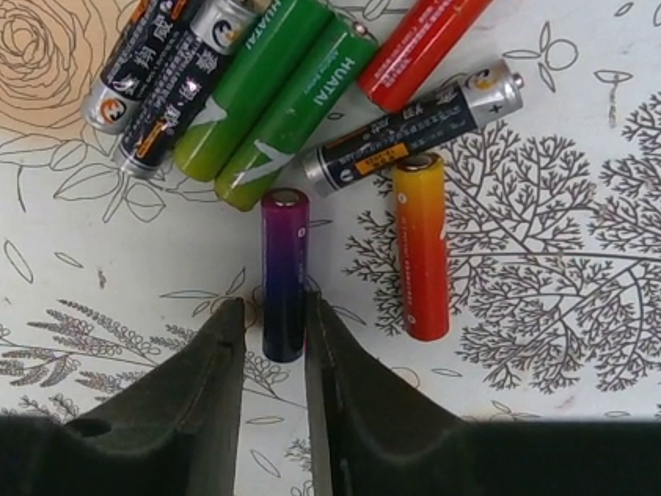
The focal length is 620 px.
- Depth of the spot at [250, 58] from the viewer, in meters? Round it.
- approximately 0.11 m
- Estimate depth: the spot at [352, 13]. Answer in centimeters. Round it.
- approximately 11 cm
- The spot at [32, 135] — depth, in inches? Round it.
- approximately 5 in
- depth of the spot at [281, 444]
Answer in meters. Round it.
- approximately 0.18 m
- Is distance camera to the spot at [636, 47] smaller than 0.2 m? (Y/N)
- Y
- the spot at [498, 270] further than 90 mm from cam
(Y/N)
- Y
